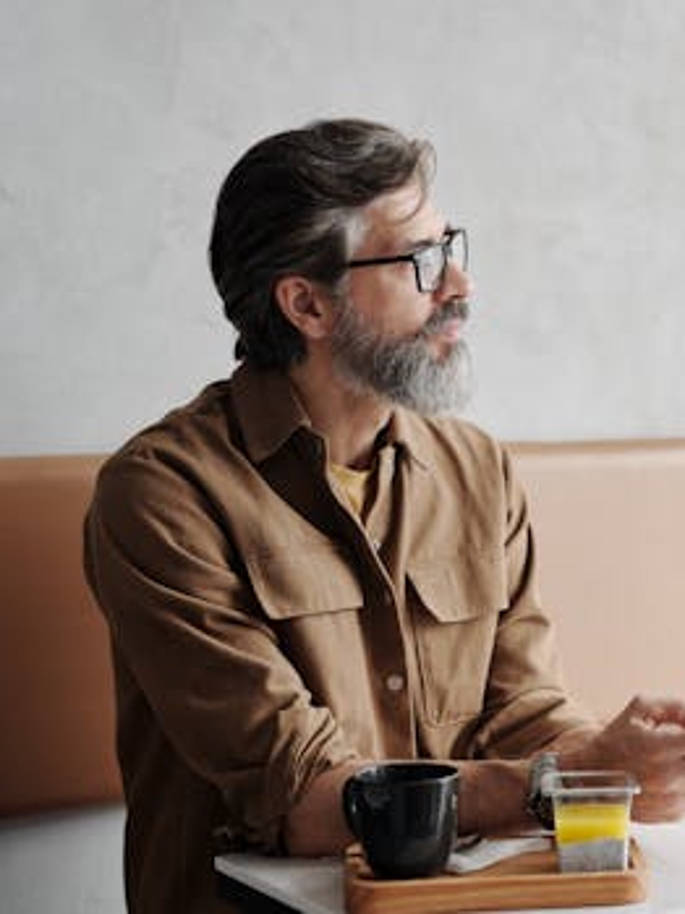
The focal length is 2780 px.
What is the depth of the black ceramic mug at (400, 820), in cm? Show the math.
Endpoints: (400, 761), (400, 879)
Actual size: about 8.3 cm
Size in the image = 879 - 761 = 118 px
Depth = focal length * actual size / size in the image = 2780 * 8.3 / 118 = 195.5 cm
